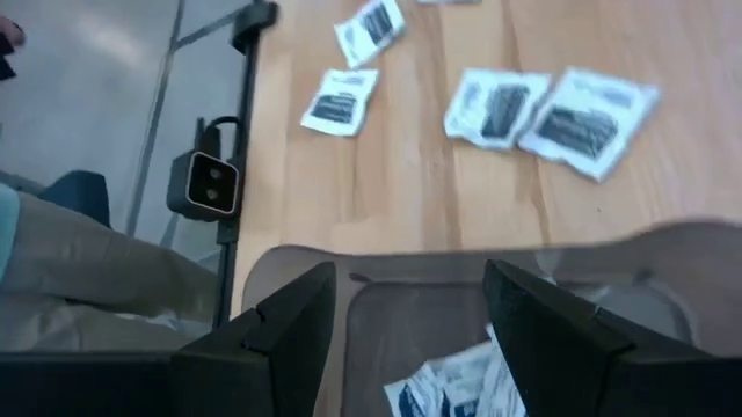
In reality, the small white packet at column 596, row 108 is 4.9 centimetres wide.
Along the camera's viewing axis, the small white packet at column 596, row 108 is 20.2 centimetres out.
